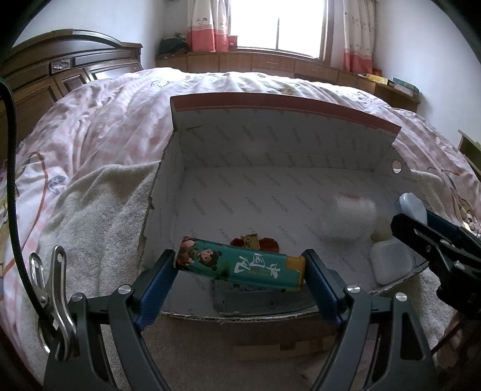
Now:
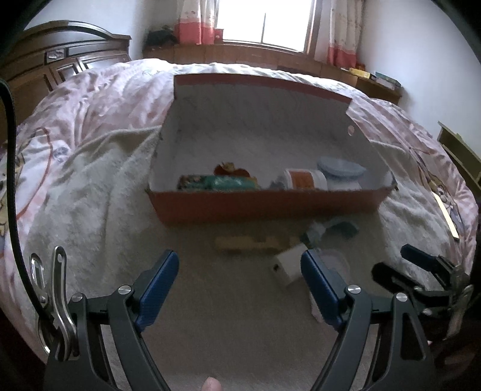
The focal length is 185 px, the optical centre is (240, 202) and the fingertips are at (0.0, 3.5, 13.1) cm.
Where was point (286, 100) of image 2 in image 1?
[322, 128]
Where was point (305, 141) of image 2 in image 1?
[344, 182]
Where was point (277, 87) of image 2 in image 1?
[312, 113]
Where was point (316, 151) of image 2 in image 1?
[358, 197]
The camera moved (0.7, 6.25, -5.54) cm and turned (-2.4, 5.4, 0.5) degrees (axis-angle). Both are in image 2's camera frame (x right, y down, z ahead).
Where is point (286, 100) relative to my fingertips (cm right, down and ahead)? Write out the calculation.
Same point in image 1: (322, 128)
Lens distortion: too large to triangulate
Depth by eye: about 23.9 cm
Right of the camera: about 6.8 cm
Down from the camera: about -15.2 cm
From the fingertips = (right, down, depth) - fingertips = (6.8, -15.2, 23.9) - (0.0, 3.5, 13.1) = (6.8, -18.7, 10.8) cm
Between the fingers? no
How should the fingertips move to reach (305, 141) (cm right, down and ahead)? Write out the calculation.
Same point in image 1: (344, 182)
Lens distortion: too large to triangulate
Depth by eye: about 27.6 cm
Right of the camera: about 10.5 cm
Down from the camera: about -9.9 cm
From the fingertips = (right, down, depth) - fingertips = (10.5, -9.9, 27.6) - (0.0, 3.5, 13.1) = (10.5, -13.4, 14.5) cm
Between the fingers? no
